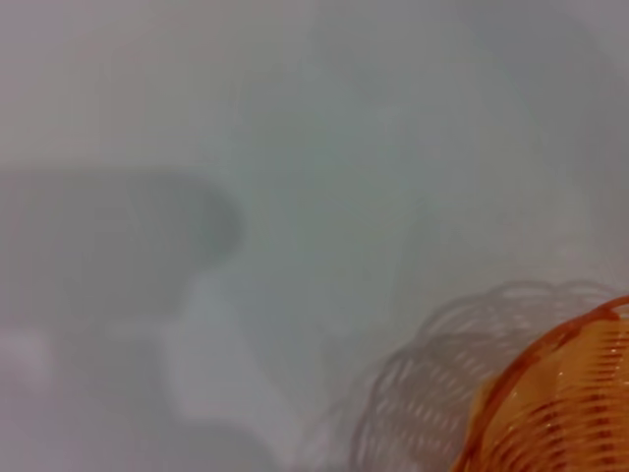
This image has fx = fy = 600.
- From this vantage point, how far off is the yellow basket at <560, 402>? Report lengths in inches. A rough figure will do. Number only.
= 8
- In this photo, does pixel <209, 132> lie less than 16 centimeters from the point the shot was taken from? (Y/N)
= N
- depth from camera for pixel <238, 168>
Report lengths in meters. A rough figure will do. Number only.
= 0.21
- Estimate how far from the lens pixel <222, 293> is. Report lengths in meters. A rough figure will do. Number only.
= 0.20
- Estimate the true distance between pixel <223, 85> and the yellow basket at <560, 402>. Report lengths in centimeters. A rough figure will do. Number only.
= 16
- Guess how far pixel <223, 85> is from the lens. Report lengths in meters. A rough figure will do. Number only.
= 0.22
